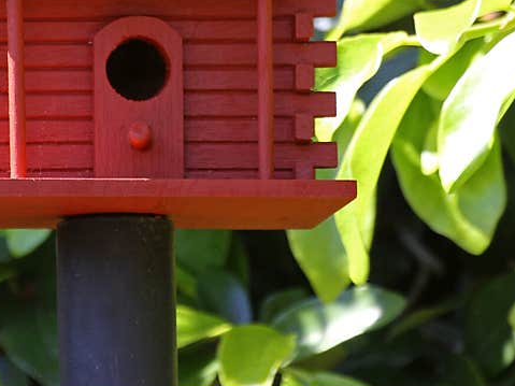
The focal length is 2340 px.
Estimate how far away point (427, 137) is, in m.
1.360
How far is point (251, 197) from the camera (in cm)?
111.4
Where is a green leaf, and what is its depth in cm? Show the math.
Location: (370, 163)
Endpoints: (351, 277), (404, 73)
Size in pixels = √((404 - 351)² + (277 - 73)²) = 211 px
Real size ≈ 11.6 cm
Depth = focal length · real size / size in pixels = 2340 · 11.6 / 211 = 128.6 cm
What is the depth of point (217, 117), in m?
1.151
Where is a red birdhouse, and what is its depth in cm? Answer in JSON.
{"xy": [122, 2], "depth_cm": 115.1}
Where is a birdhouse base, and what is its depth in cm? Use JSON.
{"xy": [129, 200], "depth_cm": 112.5}
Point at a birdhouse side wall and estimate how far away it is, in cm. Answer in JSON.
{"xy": [71, 81], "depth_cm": 114.5}
